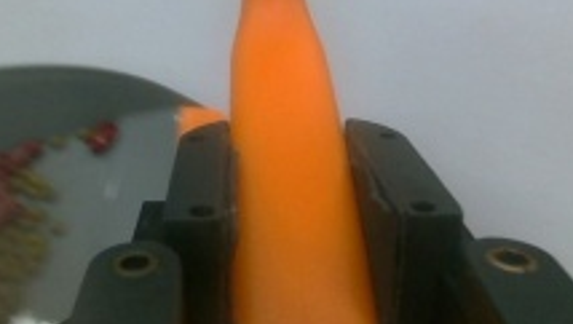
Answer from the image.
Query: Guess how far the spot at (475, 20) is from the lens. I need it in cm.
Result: 25.9 cm
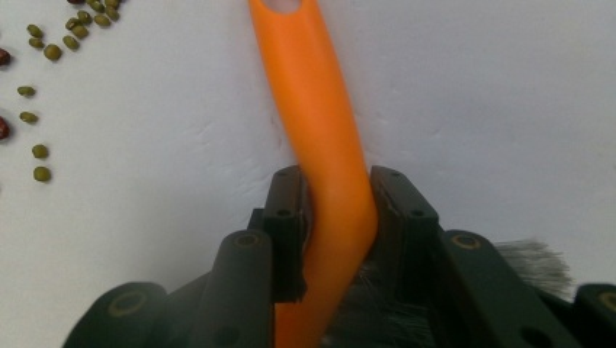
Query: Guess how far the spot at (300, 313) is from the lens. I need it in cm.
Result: 8.3 cm
